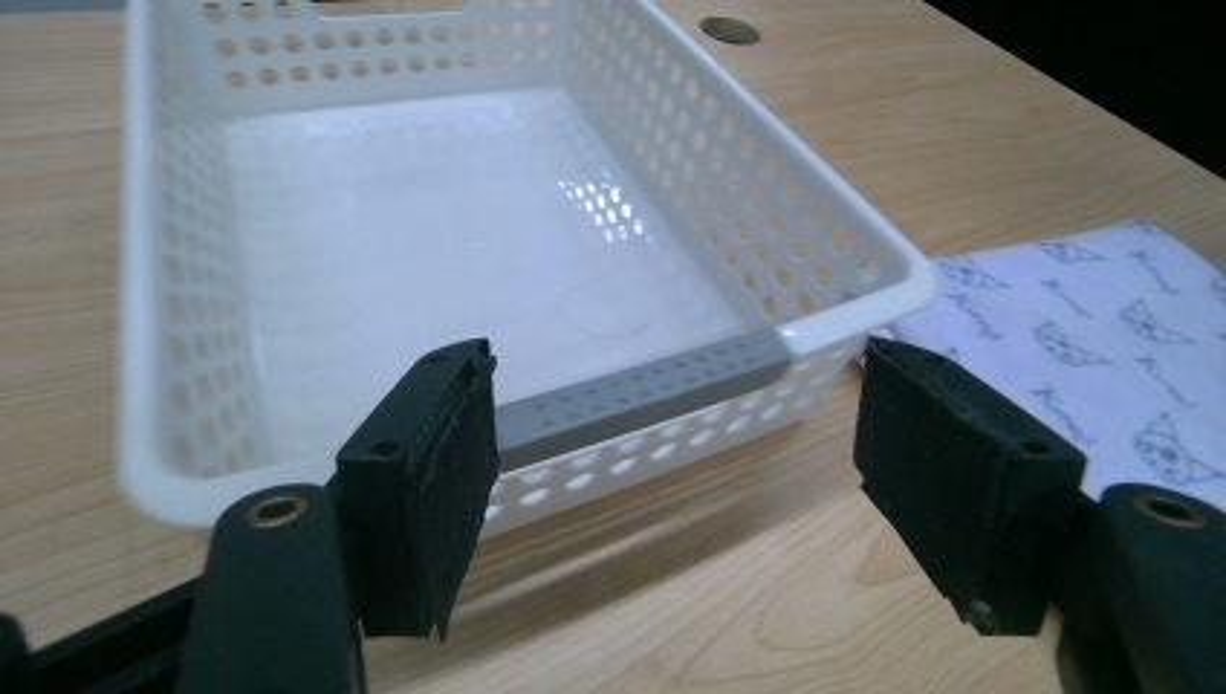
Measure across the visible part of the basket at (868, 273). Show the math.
True span ~ 21.8 cm
Opposite edges: (122, 268), (929, 268)
Apparent span = 929 - 122 = 807 px
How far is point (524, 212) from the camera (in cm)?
30.8
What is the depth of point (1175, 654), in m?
0.046
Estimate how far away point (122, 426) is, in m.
0.121
